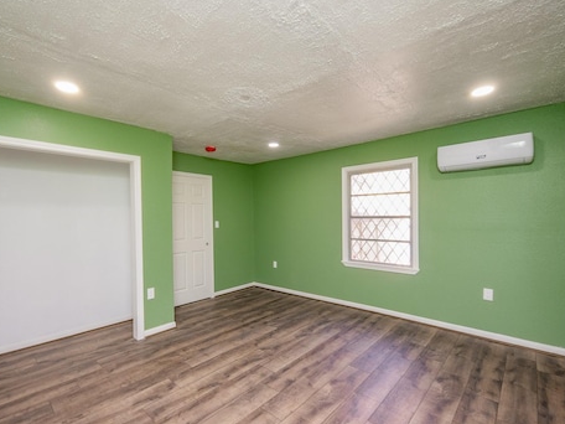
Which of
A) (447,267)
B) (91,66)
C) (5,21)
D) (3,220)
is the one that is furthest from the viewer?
(447,267)

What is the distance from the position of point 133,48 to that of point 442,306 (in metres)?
3.81

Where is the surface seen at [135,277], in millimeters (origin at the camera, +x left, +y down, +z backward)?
(1628, 718, -2913)

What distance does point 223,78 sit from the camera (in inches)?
79.7

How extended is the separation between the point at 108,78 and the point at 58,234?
2018 millimetres

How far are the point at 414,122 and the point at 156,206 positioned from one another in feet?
9.88

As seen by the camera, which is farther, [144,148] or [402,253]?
[402,253]

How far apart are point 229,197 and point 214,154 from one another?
86cm

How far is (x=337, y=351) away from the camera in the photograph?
108 inches

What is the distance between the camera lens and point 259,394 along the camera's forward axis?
2038 millimetres

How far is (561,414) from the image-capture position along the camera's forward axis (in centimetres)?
196

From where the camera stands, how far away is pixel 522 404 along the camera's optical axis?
80.4 inches

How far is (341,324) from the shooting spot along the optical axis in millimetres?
3412

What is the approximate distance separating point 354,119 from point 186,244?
2.97 metres

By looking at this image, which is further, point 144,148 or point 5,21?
point 144,148

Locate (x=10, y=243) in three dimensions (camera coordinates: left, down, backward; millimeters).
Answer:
(2779, 324, -2591)

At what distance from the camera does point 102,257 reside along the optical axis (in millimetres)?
3270

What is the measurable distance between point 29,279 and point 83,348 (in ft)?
3.10

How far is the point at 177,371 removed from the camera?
2.30 meters

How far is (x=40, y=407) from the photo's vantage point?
180 cm

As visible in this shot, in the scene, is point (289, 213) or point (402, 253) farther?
point (289, 213)

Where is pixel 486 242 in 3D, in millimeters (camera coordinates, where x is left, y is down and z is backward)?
(-2097, 323, -3107)

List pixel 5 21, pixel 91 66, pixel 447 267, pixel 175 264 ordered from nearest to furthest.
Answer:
pixel 5 21 < pixel 91 66 < pixel 447 267 < pixel 175 264
